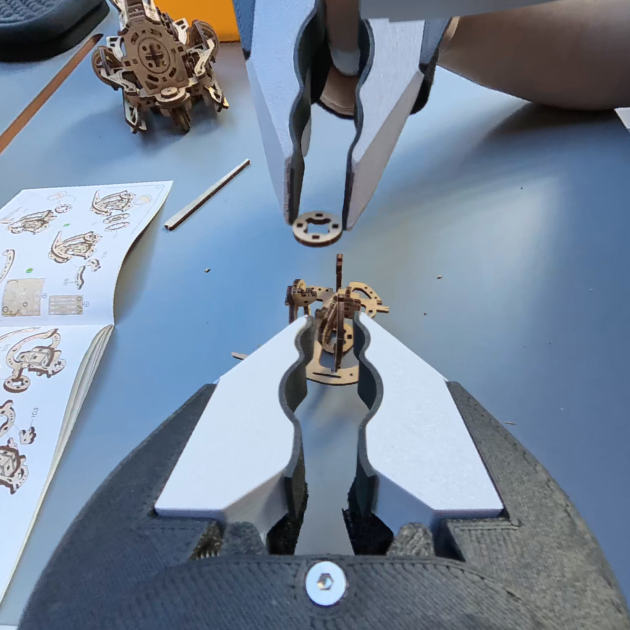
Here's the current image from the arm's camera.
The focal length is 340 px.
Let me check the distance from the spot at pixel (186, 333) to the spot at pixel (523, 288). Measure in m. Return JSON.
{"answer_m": 0.21}
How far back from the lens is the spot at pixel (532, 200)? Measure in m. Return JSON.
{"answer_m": 0.25}
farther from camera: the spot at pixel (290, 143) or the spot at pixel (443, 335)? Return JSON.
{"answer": "spot at pixel (443, 335)"}
